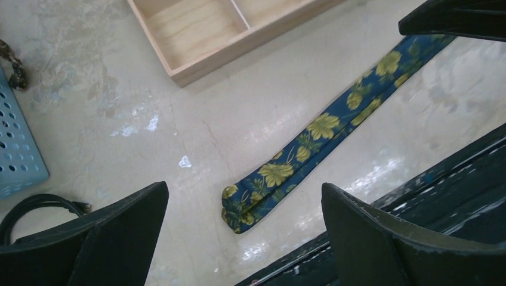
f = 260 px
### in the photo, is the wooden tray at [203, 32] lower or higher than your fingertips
In the photo, the wooden tray at [203, 32] appears higher than the fingertips.

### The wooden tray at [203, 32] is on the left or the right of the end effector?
With respect to the fingers, the wooden tray at [203, 32] is located on the left.

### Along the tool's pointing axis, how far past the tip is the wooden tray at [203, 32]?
The forward distance from the fingertips along the gripper's pointing direction to the wooden tray at [203, 32] is 11.0 in.

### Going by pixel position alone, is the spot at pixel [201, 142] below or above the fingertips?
In the photo, the spot at pixel [201, 142] is above the fingertips.

